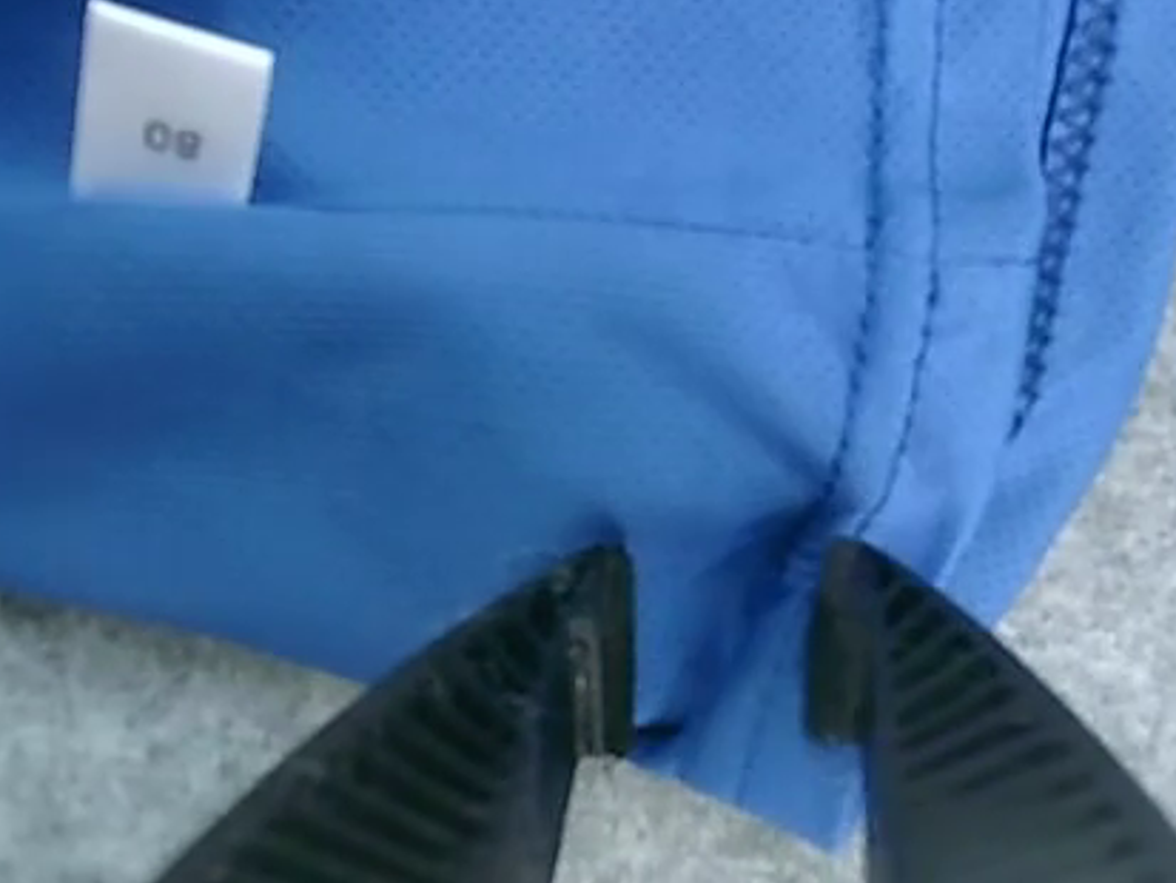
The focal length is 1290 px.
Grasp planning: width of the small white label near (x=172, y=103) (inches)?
0.6 inches
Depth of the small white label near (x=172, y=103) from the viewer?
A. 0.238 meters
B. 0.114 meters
B. 0.114 meters
